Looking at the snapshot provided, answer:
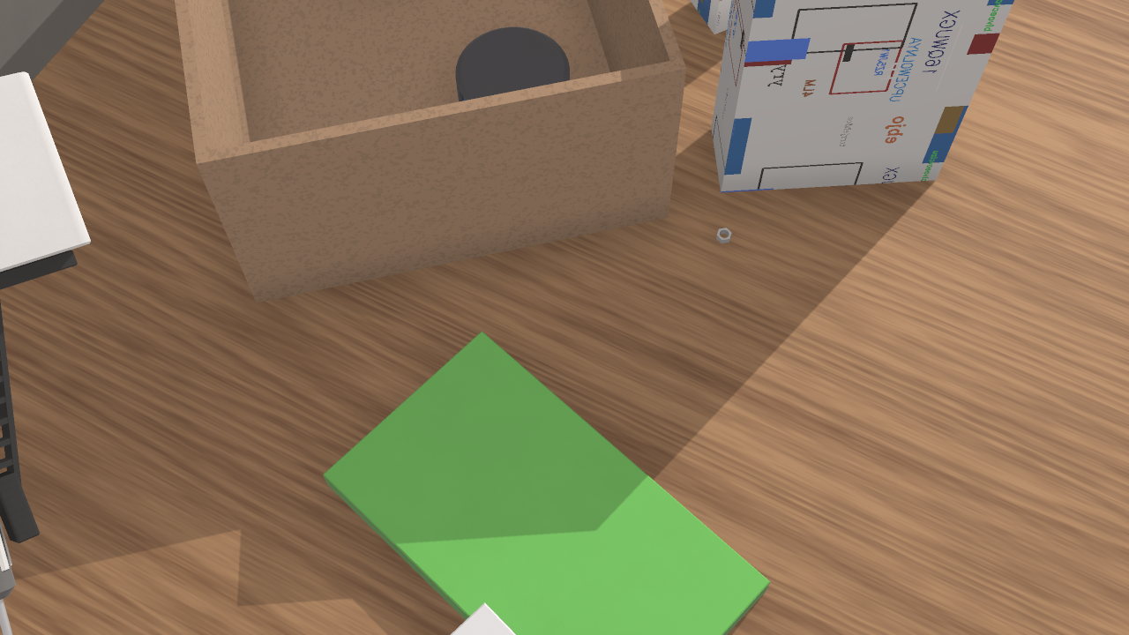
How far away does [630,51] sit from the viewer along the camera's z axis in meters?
0.927

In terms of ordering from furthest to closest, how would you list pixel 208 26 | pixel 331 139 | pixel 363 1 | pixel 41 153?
1. pixel 363 1
2. pixel 208 26
3. pixel 331 139
4. pixel 41 153

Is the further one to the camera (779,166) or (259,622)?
(779,166)

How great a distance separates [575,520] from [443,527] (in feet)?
0.272

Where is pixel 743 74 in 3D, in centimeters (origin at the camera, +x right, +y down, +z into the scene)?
(11.5, -15.6, 84.8)

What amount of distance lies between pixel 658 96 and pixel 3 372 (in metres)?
0.468

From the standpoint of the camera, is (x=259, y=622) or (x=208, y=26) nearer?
(x=259, y=622)

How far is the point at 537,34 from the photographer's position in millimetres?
992

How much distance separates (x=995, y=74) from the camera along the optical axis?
3.348ft

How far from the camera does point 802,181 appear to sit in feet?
3.158

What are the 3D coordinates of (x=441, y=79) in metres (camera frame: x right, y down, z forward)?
(-0.095, -0.183, 1.016)

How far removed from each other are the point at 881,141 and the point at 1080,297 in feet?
0.583

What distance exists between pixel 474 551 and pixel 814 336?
0.280 m

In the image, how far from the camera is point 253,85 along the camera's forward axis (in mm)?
1014

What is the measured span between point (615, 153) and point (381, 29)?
27.1 centimetres

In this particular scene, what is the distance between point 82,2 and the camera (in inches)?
58.85

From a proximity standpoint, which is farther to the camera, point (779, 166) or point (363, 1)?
point (363, 1)

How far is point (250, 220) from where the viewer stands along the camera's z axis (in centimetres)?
84.0

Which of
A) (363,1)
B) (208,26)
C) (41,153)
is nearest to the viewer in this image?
(41,153)

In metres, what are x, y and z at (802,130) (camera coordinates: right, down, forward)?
(0.163, -0.129, 0.906)

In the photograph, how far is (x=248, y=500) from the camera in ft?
2.816

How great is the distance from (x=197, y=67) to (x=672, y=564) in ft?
1.389

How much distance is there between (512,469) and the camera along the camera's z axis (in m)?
0.845
